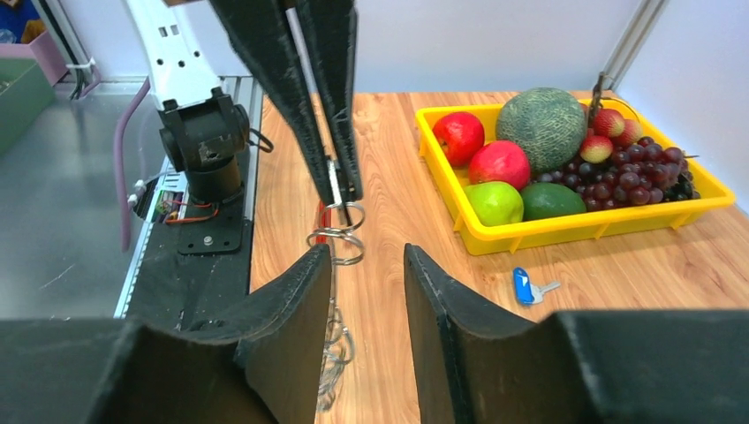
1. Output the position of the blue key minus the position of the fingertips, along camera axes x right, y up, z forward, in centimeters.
(17.9, -7.9, 27.7)
